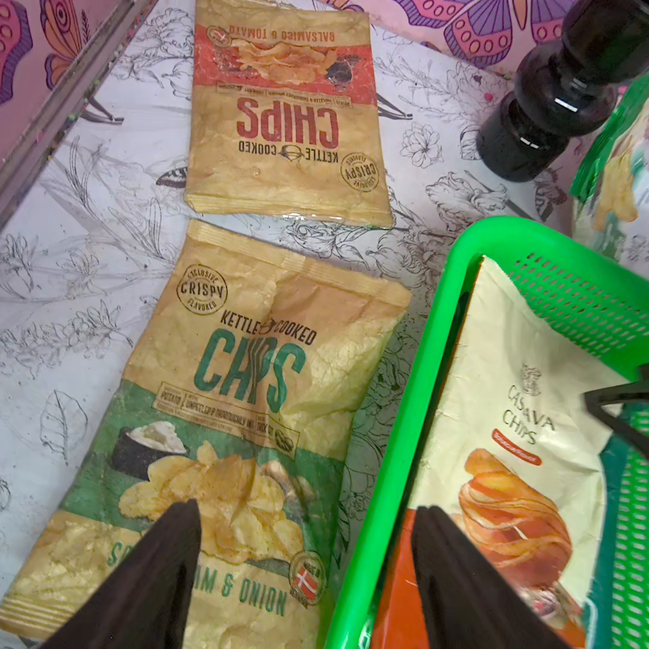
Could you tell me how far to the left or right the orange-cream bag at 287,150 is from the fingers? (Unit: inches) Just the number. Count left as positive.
0.9
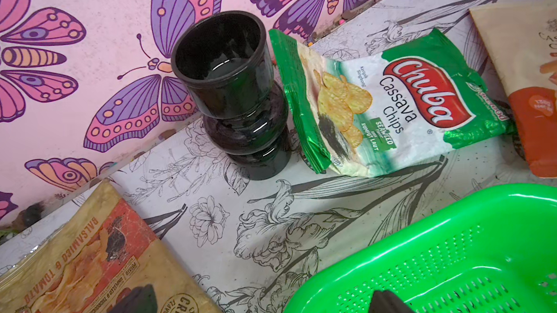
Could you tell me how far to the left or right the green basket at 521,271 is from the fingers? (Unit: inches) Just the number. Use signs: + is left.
-9.1
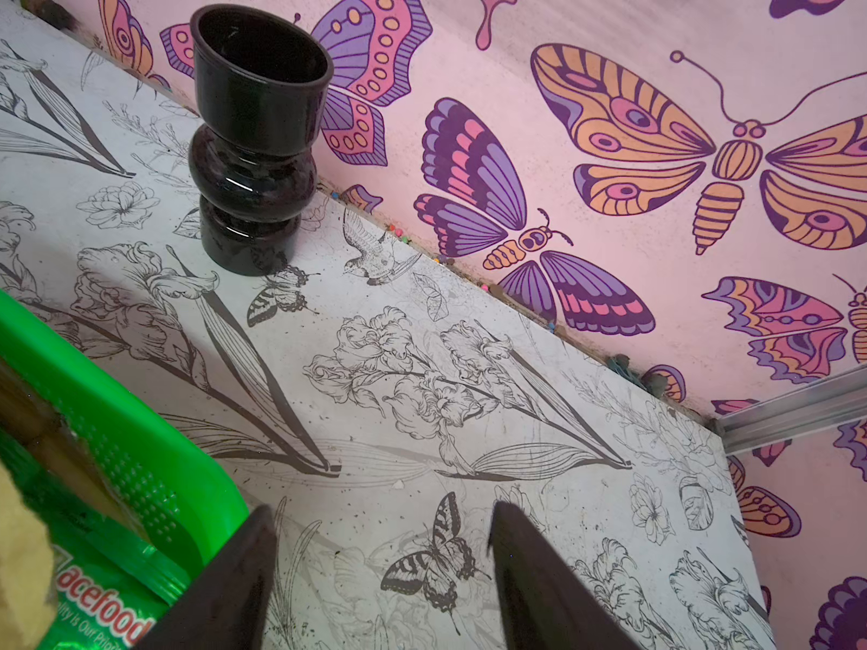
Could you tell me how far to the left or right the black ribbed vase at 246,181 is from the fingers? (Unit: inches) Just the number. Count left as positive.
4.4
